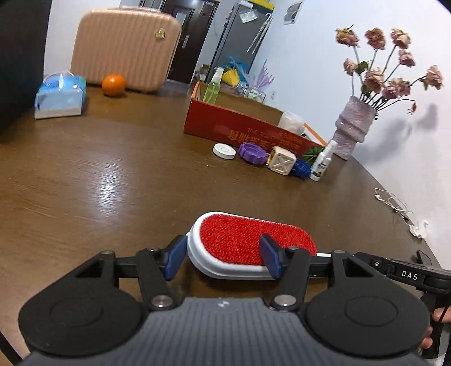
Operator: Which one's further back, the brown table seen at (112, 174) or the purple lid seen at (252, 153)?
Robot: That's the purple lid.
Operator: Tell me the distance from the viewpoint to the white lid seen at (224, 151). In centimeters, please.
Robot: Roughly 36.4 cm from the viewpoint.
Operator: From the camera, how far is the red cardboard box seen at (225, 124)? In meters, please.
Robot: Estimated at 0.385 m.
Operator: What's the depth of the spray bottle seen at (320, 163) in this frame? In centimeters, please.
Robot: Somewhere near 40.6 cm.
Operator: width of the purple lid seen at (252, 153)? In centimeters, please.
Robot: Approximately 5.4 cm.
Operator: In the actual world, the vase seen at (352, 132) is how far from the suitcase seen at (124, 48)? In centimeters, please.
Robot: I get 79.1 cm.
